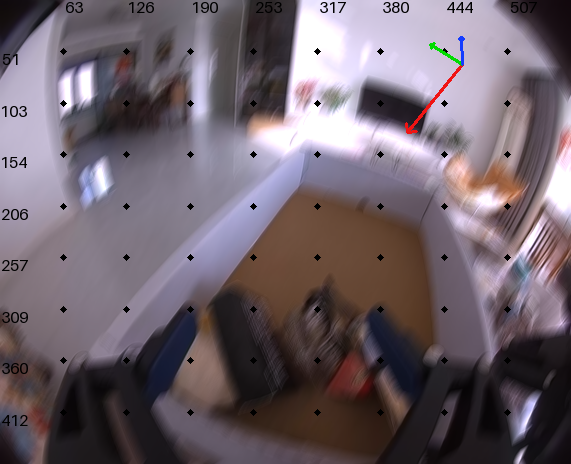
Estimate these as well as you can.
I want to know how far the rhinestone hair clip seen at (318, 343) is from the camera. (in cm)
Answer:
15.8 cm
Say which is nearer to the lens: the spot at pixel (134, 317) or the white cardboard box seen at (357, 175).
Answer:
the spot at pixel (134, 317)
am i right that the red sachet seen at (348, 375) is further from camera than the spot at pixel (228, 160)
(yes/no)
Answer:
no
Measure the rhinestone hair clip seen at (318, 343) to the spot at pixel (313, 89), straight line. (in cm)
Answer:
317.5 cm
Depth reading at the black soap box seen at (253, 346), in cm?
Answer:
13.8 cm
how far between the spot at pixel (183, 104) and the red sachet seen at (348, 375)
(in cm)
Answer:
442.3 cm
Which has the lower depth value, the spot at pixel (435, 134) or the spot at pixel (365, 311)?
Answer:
the spot at pixel (365, 311)
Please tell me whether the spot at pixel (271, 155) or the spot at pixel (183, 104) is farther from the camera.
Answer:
the spot at pixel (183, 104)
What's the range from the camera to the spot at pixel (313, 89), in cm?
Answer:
239.1 cm
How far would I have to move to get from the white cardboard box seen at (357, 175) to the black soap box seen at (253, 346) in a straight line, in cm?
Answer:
36.0 cm
